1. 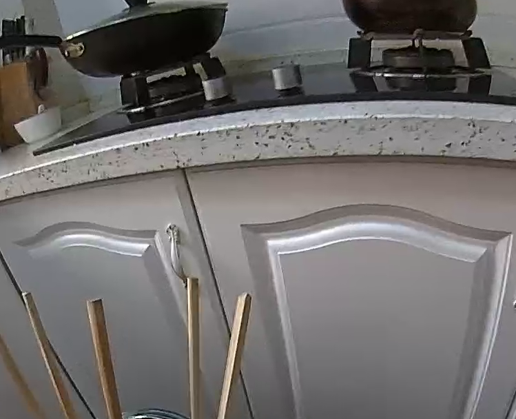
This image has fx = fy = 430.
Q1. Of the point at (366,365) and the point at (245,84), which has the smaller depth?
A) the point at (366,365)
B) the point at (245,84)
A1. A)

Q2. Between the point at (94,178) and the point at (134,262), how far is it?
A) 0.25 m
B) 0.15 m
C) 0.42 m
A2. B)

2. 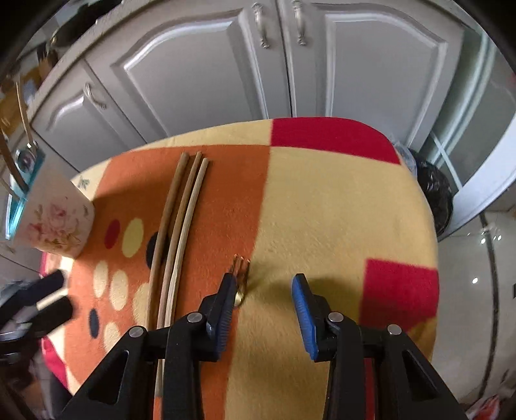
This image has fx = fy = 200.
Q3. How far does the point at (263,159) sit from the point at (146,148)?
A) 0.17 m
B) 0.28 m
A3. A)

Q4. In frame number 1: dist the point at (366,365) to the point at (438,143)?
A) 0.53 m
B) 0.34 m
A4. B)

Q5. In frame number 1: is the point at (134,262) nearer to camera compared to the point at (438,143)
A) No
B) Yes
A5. A)

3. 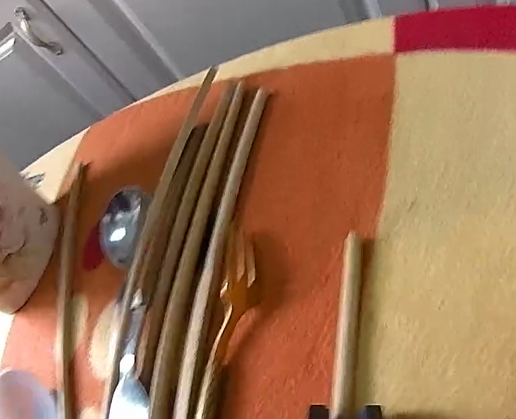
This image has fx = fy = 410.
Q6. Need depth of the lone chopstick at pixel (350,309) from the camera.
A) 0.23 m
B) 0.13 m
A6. B)

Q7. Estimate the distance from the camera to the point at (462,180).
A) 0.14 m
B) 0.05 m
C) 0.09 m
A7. A)

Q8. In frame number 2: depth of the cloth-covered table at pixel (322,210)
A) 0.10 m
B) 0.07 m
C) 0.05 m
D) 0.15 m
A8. D)

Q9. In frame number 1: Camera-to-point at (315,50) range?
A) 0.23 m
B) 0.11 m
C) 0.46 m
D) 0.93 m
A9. D)

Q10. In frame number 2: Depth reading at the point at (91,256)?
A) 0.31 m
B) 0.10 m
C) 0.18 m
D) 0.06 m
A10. C)

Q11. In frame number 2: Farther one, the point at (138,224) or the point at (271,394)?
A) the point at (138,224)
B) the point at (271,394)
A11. A)

